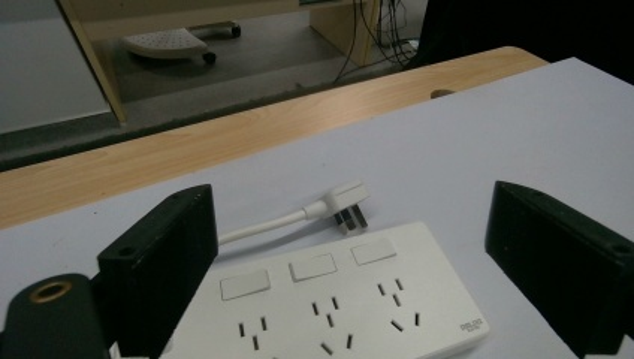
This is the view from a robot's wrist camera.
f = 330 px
Input: Along the viewing direction, how far away is the white plastic power strip at (337,295)? [cm] Reply in plain English.
Output: It's roughly 20.3 centimetres from the lens.
Input: is the surface at (311,174) nearer to camera compared to the surface at (331,123)
True or false?
Output: True
Input: What is the depth value of the surface at (205,202)? [cm] Reply in plain English.
Output: The surface at (205,202) sits about 9.1 centimetres away.
Input: Can you tell me whether the surface at (216,151) or the surface at (371,298) is closer to the camera? Reply in plain English.
Output: The surface at (371,298), by the look of it.
Input: Tell me the distance between the camera and the surface at (325,129). [cm] Reply in plain English.
Output: Around 39.0 centimetres.
Input: Need depth of the surface at (615,208) from the camera. [cm] Reply in plain English.
Output: About 30.0 centimetres from the camera.
Input: So how far is the white plastic power strip at (337,295) from the surface at (311,174)? [cm] Reply in plain English.
Output: About 13.1 centimetres, straight-line.
Input: Work out how far the surface at (216,151) is from the surface at (615,208). [cm] Reply in plain English.
Output: It comes to 39.5 centimetres.
